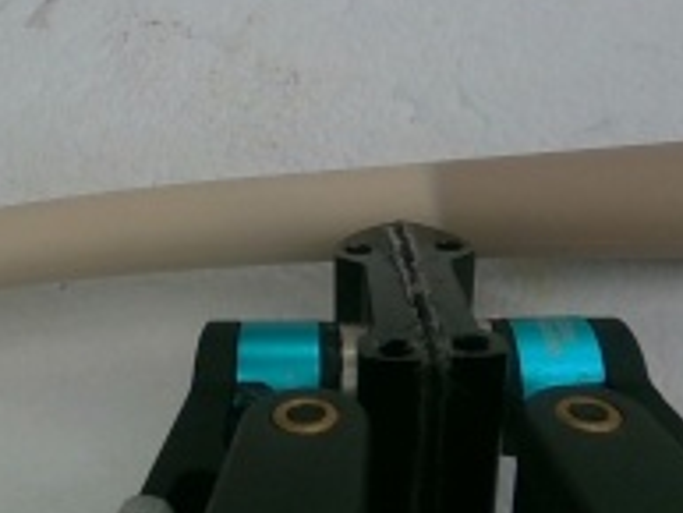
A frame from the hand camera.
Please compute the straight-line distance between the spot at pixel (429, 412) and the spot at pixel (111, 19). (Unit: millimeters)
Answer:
Roughly 121mm
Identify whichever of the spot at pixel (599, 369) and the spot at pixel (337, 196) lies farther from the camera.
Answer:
The spot at pixel (337, 196)
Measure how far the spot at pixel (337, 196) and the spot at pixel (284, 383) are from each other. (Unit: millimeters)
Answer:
Roughly 31mm
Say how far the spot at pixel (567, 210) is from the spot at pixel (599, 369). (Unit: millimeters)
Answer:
Roughly 27mm
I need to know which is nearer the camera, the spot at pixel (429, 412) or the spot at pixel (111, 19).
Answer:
The spot at pixel (429, 412)
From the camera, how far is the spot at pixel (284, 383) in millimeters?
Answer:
Roughly 80mm
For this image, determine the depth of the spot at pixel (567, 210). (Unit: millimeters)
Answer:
Roughly 98mm
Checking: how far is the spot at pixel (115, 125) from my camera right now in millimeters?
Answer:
Roughly 145mm
